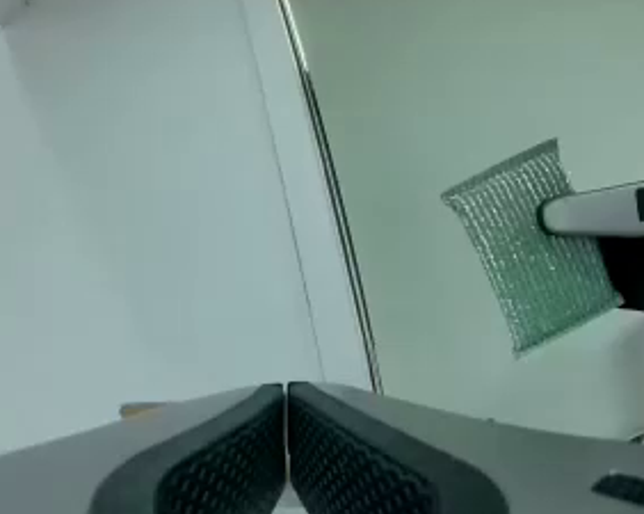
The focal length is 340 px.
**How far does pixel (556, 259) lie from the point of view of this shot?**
Its depth is about 22 centimeters.

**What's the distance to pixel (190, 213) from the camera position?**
The depth is 89 centimeters.

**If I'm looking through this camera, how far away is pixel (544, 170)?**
Approximately 22 centimeters.

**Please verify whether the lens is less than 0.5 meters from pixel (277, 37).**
No

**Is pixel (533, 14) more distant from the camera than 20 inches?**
Yes

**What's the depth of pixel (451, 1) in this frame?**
Pixel (451, 1) sits about 100 centimeters away.

